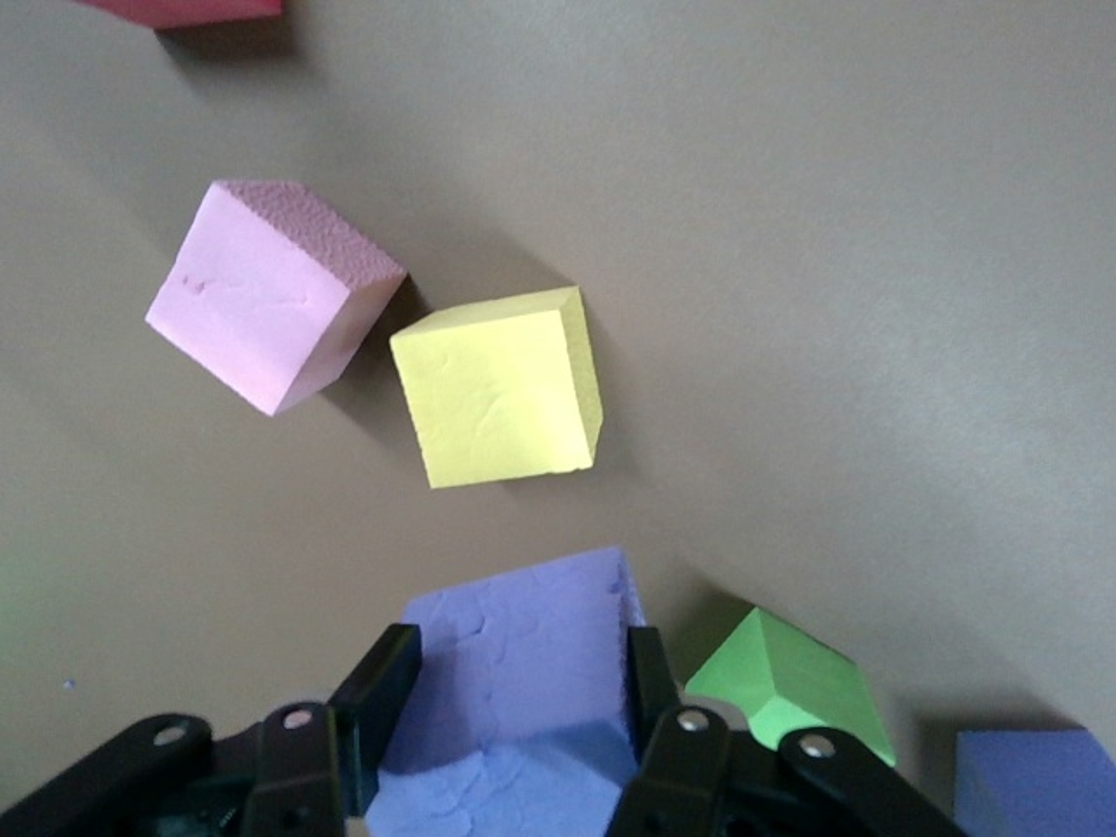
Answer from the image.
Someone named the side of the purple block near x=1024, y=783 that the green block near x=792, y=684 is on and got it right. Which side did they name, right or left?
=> left
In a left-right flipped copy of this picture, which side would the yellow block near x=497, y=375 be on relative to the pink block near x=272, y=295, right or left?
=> left
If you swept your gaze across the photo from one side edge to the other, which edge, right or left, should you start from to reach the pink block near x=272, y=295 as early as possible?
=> left
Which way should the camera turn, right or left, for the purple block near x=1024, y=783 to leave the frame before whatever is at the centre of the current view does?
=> left
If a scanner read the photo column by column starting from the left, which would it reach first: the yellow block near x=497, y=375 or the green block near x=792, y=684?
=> the yellow block
